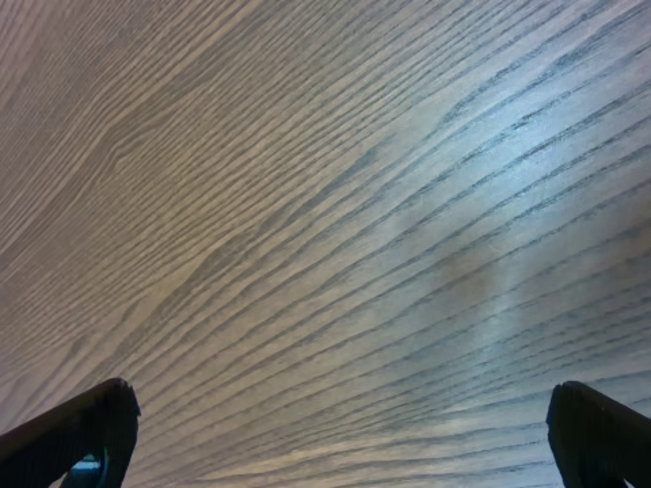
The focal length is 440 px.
the point at (629,44) distance from lens (mm):
144
camera-to-point at (60,297) distance (mm):
335
direct distance the point at (609,285)–the point at (53,156) (mm):
343
distance camera to the point at (415,298) (mm):
196
the point at (609,285) depth estimate (mm):
157
lens-to-point at (610,300) distance (mm):
158
